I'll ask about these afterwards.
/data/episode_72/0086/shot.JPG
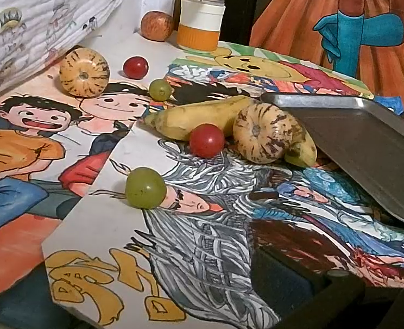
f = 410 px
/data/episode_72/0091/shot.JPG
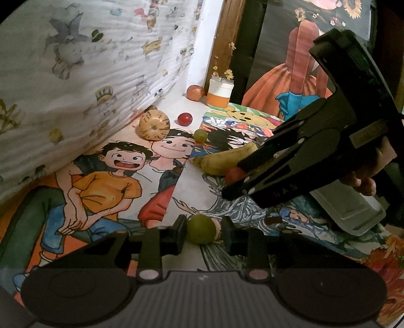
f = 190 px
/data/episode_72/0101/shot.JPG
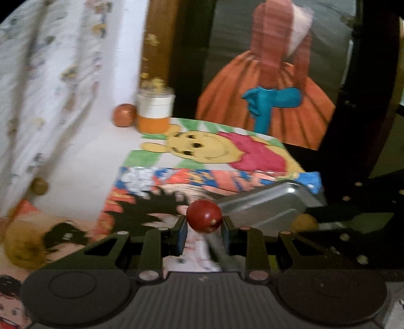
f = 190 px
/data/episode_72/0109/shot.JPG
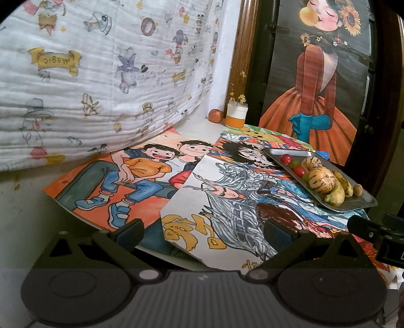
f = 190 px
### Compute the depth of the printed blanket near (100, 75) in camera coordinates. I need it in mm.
193

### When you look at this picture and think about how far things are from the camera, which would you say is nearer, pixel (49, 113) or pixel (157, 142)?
pixel (49, 113)

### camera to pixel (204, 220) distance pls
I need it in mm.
194

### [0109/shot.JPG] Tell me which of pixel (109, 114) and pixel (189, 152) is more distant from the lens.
pixel (189, 152)

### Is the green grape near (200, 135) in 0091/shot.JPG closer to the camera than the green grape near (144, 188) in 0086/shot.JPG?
No.

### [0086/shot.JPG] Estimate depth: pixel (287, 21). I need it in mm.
974

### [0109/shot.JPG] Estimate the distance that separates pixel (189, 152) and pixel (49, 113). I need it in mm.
284

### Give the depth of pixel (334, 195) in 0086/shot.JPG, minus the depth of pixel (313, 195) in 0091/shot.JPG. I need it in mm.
69

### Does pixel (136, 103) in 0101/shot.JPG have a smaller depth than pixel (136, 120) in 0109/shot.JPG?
No.

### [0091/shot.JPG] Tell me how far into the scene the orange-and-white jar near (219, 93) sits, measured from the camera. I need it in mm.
572

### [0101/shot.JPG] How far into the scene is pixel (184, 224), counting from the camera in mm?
128

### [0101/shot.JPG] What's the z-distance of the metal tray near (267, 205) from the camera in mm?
274

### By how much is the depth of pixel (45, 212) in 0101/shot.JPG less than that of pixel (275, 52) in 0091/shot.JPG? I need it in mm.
517

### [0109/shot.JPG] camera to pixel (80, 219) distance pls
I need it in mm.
159

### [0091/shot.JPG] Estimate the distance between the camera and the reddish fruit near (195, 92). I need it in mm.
604

